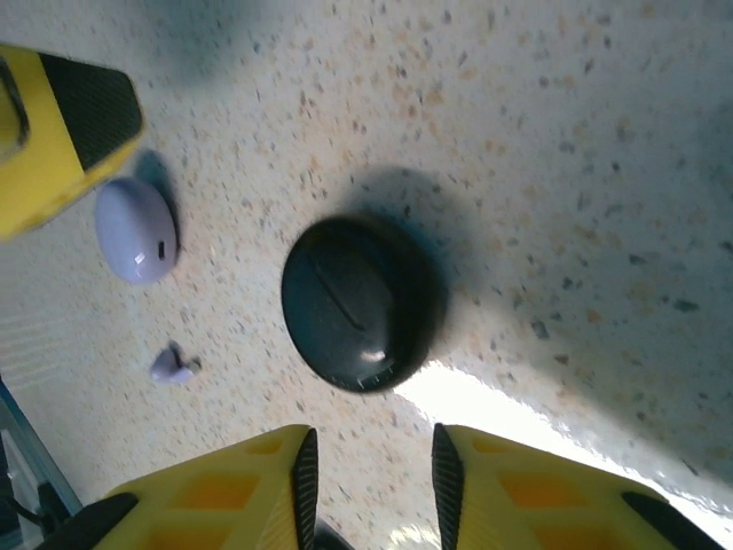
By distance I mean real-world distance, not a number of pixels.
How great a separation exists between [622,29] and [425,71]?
0.042 meters

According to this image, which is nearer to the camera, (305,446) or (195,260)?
(305,446)

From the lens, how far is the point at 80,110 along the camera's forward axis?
11.1 centimetres

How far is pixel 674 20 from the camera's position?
0.249ft

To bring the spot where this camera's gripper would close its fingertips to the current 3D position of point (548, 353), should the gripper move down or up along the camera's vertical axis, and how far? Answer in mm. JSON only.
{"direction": "up", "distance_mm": 18}

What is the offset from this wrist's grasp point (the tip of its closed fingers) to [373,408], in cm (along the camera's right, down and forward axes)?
(0.0, 0.6, 4.9)

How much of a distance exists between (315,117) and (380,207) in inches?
1.39

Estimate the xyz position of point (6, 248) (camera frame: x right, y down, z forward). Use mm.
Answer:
(-343, -30, 420)

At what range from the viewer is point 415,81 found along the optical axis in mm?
110

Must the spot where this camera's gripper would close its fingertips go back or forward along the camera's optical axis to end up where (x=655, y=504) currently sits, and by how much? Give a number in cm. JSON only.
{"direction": "back", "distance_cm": 3.5}

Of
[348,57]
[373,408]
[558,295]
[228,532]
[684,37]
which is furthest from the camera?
[373,408]

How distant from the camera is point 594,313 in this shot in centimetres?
9.4

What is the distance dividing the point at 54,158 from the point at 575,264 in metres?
0.129

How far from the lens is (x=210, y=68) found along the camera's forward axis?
0.529 feet

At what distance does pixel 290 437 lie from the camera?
81 millimetres

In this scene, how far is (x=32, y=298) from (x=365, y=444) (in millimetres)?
387

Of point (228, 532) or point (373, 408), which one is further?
point (373, 408)

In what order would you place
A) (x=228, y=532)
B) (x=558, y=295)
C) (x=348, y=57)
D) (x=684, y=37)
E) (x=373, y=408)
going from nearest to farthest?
(x=228, y=532), (x=684, y=37), (x=558, y=295), (x=348, y=57), (x=373, y=408)

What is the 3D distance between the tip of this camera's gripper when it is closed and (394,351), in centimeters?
2.3

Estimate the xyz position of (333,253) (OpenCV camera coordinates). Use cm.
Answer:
(-0.8, -0.6, 11.0)

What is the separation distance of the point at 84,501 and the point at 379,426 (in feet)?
1.355

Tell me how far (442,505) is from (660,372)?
0.050m

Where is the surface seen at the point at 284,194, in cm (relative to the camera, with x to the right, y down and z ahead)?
(-2.8, -2.8, 14.9)

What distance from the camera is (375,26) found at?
0.373 ft

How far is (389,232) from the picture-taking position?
0.367ft

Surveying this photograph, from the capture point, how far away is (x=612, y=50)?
8.2cm

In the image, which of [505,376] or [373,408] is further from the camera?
[373,408]
